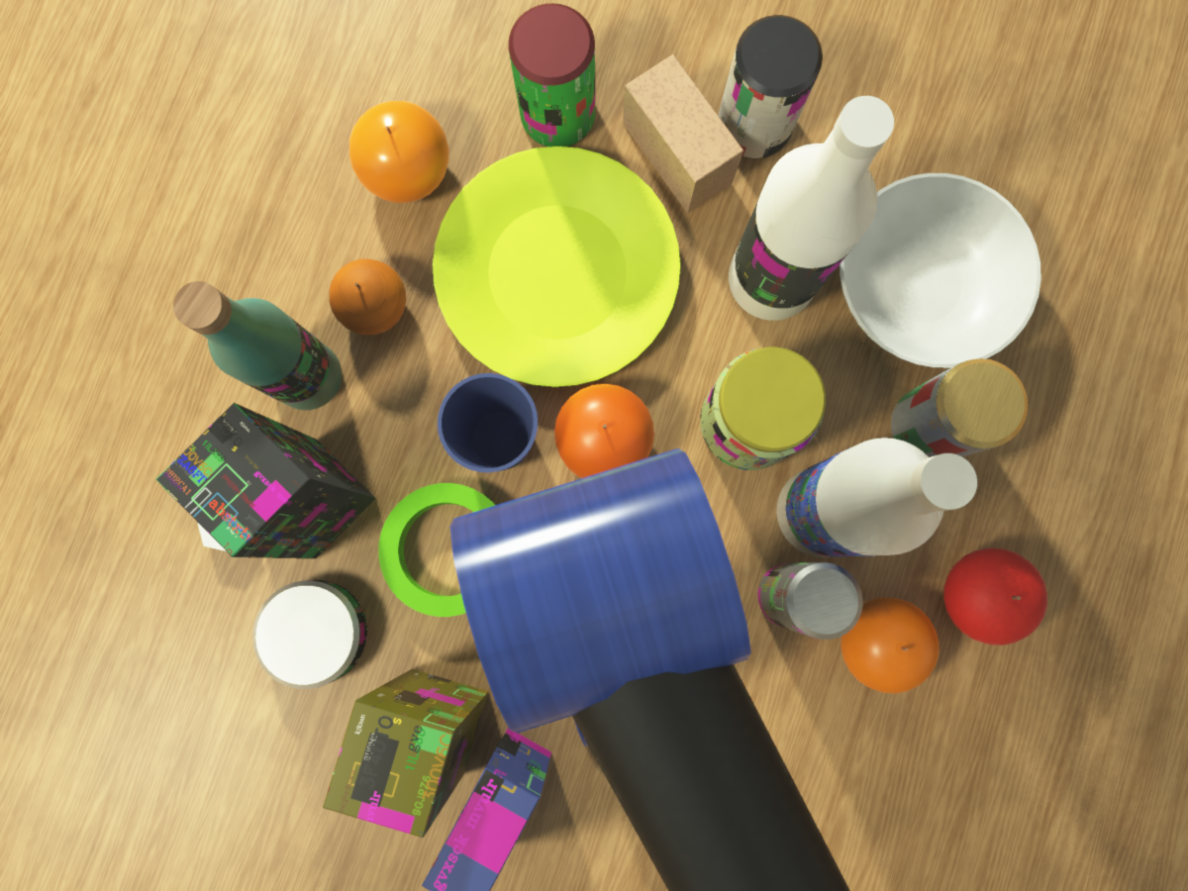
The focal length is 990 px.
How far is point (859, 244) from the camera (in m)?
0.829
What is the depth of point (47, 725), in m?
0.807
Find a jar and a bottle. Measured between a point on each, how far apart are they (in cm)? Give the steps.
Jar: at (762, 408), depth ≈ 71.4 cm
Bottle: at (260, 346), depth ≈ 67.6 cm
Offset across the image ≈ 35.2 cm
Depth offset = 71.4 - 67.6 = 3.8 cm
Straight-line distance = √(offset across the image² + depth offset²) = √(35.2² + 3.8²) = 35.4 cm
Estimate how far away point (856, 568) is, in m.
0.819
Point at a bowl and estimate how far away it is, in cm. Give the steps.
Location: (942, 271)
Opposite edges: (900, 358), (988, 187)
Apparent size = √((988 - 900)² + (358 - 187)²) = 192 px
True size ≈ 15.7 cm
Distance = focal length · true size / apparent size = 990 · 15.7 / 192 = 81.0 cm
